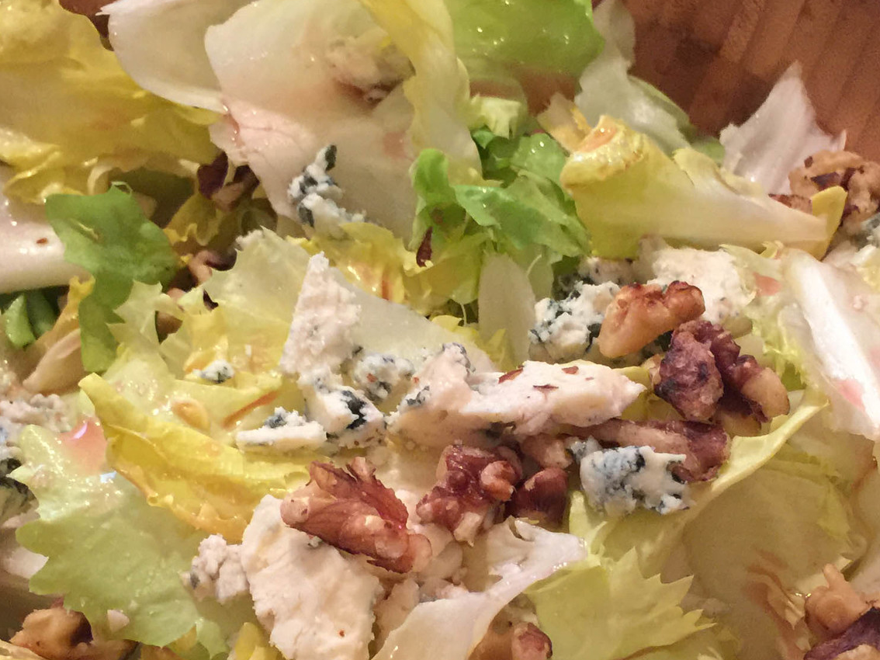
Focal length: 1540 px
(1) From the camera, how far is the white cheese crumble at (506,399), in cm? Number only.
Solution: 20.0
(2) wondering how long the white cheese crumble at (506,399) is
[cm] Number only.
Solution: 3.1
